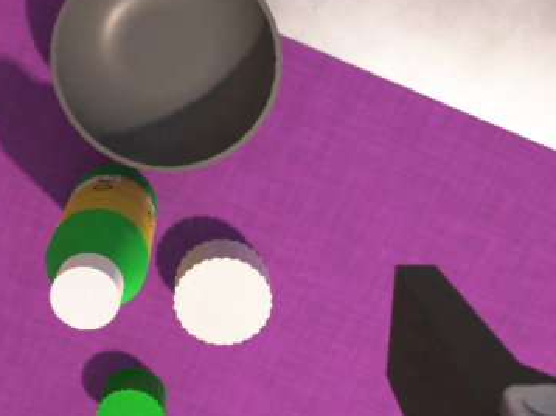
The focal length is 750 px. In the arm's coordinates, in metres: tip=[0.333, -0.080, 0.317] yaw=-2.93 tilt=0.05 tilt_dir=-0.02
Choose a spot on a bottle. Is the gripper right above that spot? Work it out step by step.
Bottle: pixel (101, 246)
Spot straight below the gripper: (192, 11)
Gap right in the image ≈ -0.038 m
Gap up in the image ≈ -0.093 m
Image right, in the arm's axes = (cos(yaw), sin(yaw)) = (cos(-2.93), sin(-2.93)) = (-0.978, -0.210)
Image up, in the arm's axes = (-sin(yaw), cos(yaw)) = (0.210, -0.978)
Move = gap right × image right + gap up × image up = -0.038 × (-0.978, -0.210) + (-0.093) × (0.210, -0.978) = (0.018, 0.099) m
Target = tip + move = (0.333, -0.080) + (0.018, 0.099) = (0.351, 0.019) m
Length of the move = √(0.018² + 0.099²) = 0.101 m
Lined up (within 0.02 m)? 0.101 ≥ 0.02, so no
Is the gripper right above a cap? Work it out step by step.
Cap: pixel (222, 292)
Spot straight below the gripper: (192, 11)
Gap right in the image ≈ 0.017 m
Gap up in the image ≈ -0.149 m
Image right, in the arm's axes = (cos(yaw), sin(yaw)) = (cos(-2.93), sin(-2.93)) = (-0.978, -0.210)
Image up, in the arm's axes = (-sin(yaw), cos(yaw)) = (0.210, -0.978)
Move = gap right × image right + gap up × image up = 0.017 × (-0.978, -0.210) + (-0.149) × (0.210, -0.978) = (-0.048, 0.142) m
Target = tip + move = (0.333, -0.080) + (-0.048, 0.142) = (0.285, 0.062) m
Length of the move = √((-0.048)² + 0.142²) = 0.150 m
Lined up (within 0.02 m)? 0.150 ≥ 0.02, so no
